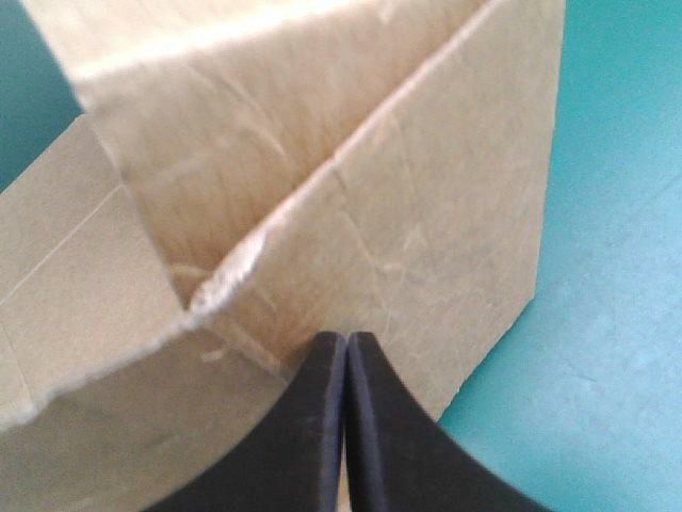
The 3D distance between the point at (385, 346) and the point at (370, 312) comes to 22 mm.
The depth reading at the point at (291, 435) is 77 mm.
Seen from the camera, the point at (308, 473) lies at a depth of 67 mm.
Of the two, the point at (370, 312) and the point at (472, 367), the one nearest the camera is the point at (370, 312).
